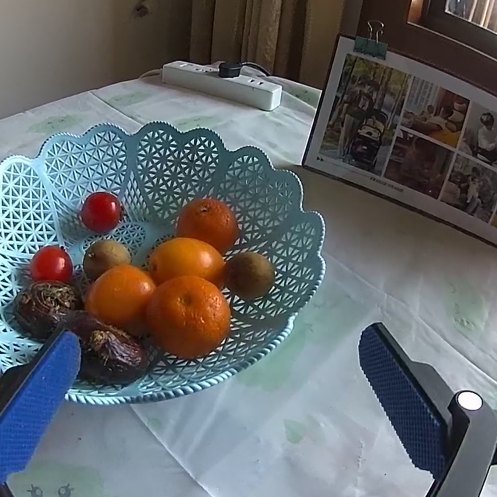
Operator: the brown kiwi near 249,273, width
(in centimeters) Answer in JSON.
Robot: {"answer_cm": 2.7}
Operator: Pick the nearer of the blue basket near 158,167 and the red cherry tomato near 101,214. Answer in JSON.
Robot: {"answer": "red cherry tomato"}
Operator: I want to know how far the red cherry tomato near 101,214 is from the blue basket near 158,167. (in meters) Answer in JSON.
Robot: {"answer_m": 0.063}
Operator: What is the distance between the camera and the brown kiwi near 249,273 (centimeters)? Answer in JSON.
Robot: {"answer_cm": 17.7}
